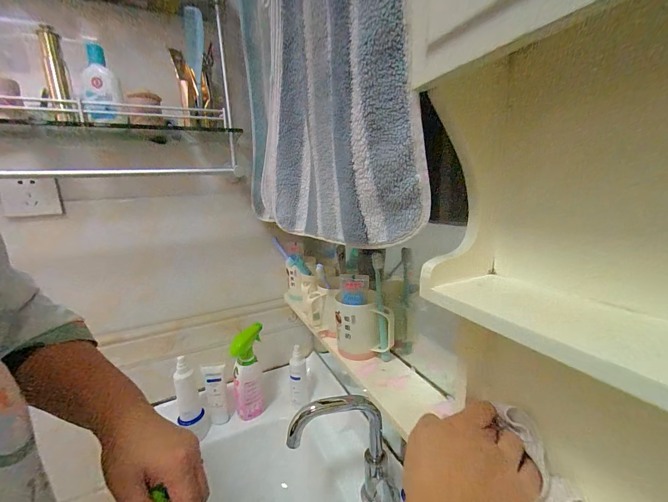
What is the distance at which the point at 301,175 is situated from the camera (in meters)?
0.45

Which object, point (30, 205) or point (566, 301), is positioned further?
point (30, 205)

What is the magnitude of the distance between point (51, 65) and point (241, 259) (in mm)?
512

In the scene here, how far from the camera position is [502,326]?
8.35 inches

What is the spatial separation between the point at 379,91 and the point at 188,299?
0.70 m

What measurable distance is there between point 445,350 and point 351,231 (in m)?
0.28

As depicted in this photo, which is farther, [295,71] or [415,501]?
[295,71]

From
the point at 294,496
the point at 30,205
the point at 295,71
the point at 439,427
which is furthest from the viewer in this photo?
the point at 294,496

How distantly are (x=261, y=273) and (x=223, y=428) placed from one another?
393 mm

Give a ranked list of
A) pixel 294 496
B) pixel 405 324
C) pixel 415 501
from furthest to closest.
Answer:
pixel 294 496 → pixel 405 324 → pixel 415 501

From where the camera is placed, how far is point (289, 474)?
65.5 cm

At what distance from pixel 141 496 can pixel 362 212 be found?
34.5 cm

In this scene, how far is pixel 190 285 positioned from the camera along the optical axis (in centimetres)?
76.2

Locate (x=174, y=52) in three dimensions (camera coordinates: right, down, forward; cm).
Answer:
(-33.2, -41.3, 60.3)

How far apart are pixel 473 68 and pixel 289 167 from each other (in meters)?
0.31

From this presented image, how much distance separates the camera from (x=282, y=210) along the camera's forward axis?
0.47 metres

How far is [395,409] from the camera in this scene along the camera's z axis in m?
0.38

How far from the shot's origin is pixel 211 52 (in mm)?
600

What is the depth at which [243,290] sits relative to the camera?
802mm

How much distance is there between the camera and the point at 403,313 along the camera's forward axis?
0.49m

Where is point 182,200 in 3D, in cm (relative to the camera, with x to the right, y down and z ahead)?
(-38.2, -12.6, 72.9)

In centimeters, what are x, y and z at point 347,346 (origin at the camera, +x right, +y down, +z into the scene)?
(2.2, 16.1, 49.0)

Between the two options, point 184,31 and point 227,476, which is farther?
point 227,476
